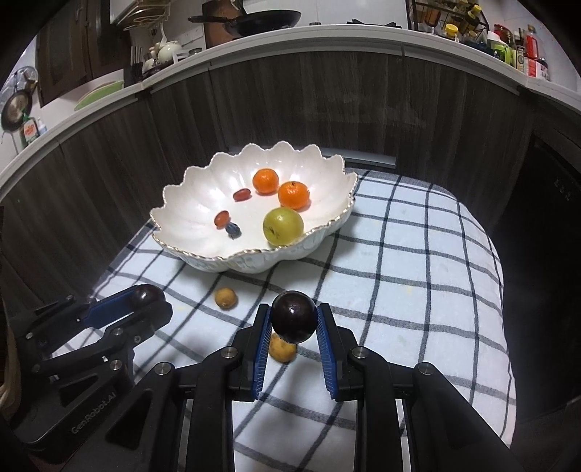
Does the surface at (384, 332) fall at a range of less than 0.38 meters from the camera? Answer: yes
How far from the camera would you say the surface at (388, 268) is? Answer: 0.246 meters or so.
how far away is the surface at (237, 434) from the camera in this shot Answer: Depth: 0.136 meters.
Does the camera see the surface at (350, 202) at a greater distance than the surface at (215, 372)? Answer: yes
